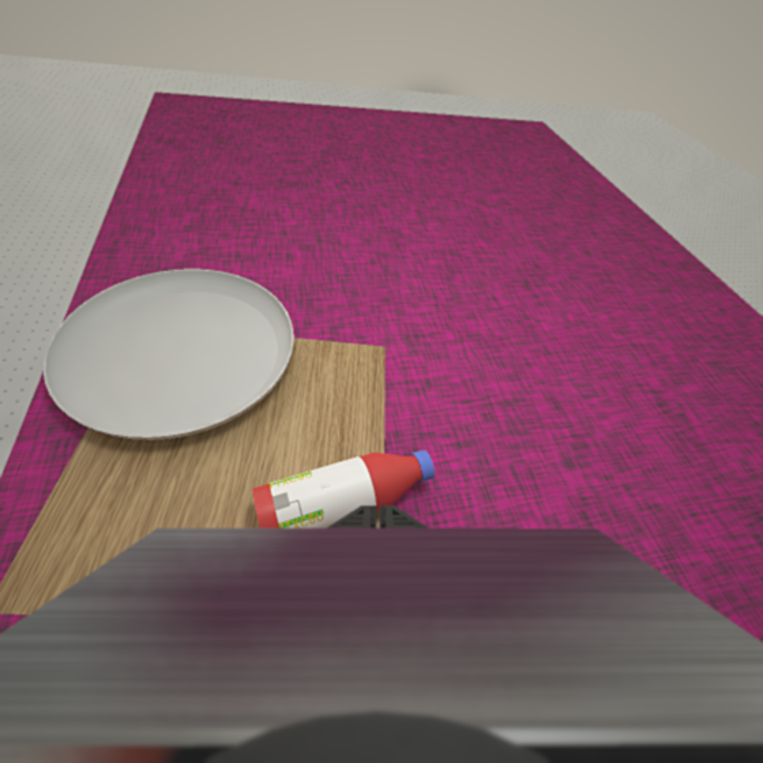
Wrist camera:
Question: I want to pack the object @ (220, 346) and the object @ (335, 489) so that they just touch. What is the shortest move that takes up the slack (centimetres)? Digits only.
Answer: 8.3

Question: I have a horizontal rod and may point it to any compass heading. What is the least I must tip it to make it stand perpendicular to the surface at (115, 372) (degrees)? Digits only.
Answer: 90

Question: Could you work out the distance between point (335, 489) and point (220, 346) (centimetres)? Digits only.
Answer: 25.4

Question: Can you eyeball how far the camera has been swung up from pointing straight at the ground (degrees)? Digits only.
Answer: 39

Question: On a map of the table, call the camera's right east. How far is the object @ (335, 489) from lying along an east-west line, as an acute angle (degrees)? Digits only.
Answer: 22

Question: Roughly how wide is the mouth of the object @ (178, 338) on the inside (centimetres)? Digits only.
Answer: 25.7

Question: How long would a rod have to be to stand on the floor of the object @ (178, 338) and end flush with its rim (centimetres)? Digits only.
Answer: 2.3

